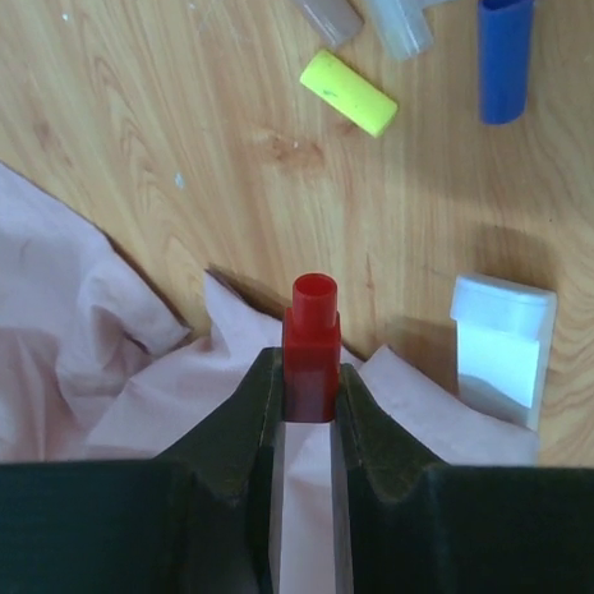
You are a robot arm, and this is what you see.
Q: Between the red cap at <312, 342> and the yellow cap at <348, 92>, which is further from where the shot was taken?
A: I think the yellow cap.
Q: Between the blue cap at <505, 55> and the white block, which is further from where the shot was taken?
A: I think the white block.
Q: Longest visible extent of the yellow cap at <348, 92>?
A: Approximately 31 millimeters.
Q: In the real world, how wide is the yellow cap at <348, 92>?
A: Something like 12 millimeters.
